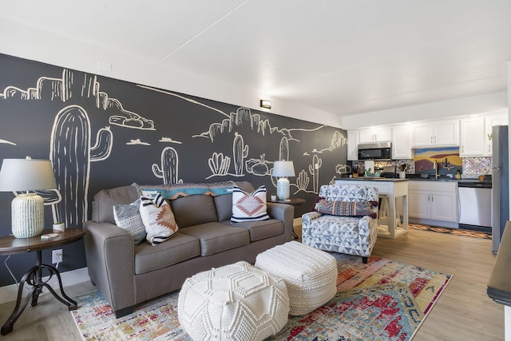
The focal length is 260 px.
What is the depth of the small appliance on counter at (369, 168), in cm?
616.8
